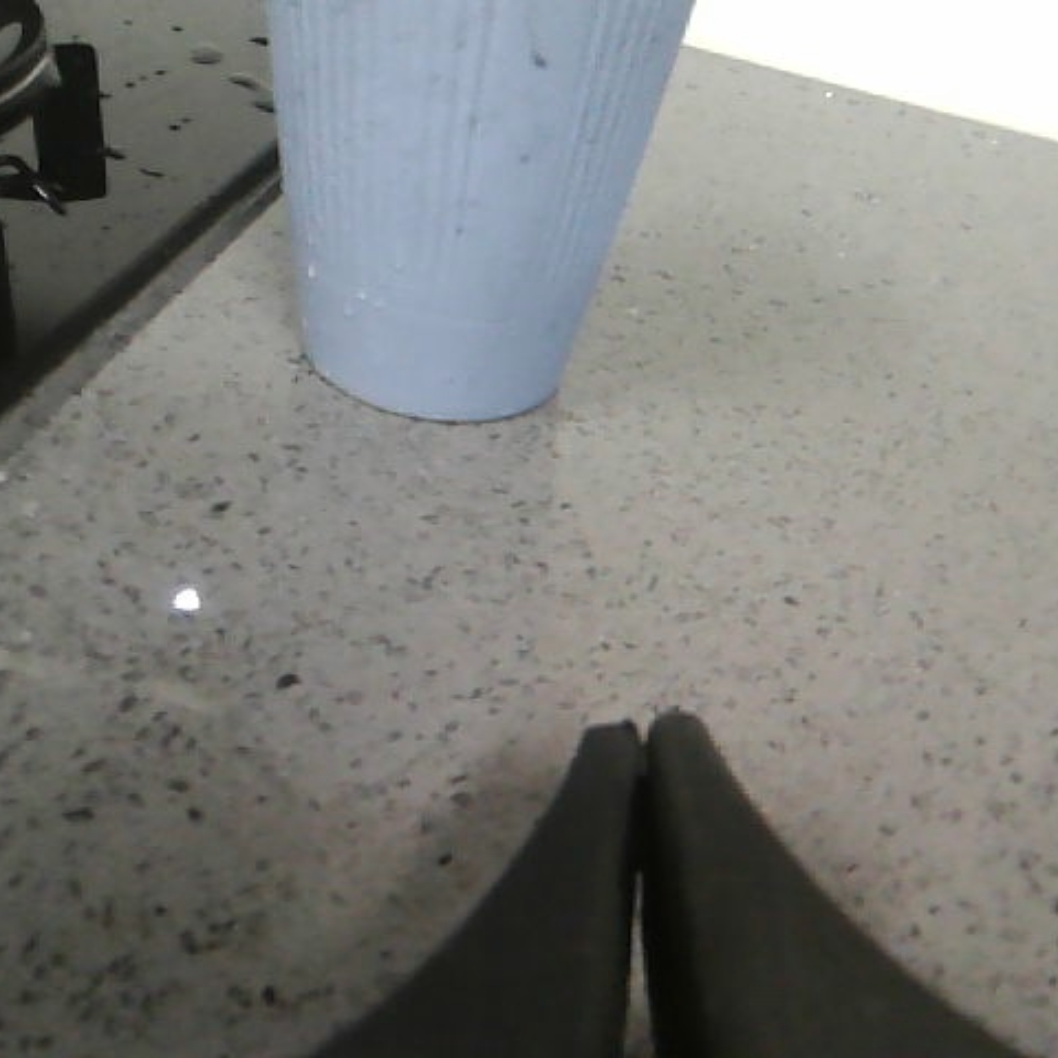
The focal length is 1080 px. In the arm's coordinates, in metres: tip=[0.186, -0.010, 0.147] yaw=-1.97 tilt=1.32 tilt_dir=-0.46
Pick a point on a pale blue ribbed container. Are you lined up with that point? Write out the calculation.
Pale blue ribbed container: pixel (463, 137)
Going straight down, the gripper lands at: (614, 957)
Error right in the picture ~ -0.036 m
Error up in the picture ~ 0.102 m
Picture right, in the arm's axes = (cos(yaw), sin(yaw)) = (cos(-1.97), sin(-1.97)) = (-0.389, -0.921)
Picture up, in the arm's axes = (-sin(yaw), cos(yaw)) = (0.921, -0.389)
Move = error right * picture right + error up * picture up = -0.036 * (-0.389, -0.921) + 0.102 * (0.921, -0.389) = (0.108, -0.007) m
Target = tip + move = (0.186, -0.010) + (0.108, -0.007) = (0.294, -0.017) m
Distance to move = sqrt(0.108**2 + (-0.007)**2) = 0.108 m
Lined up (within 0.02 m)? 0.108 >= 0.02, so no
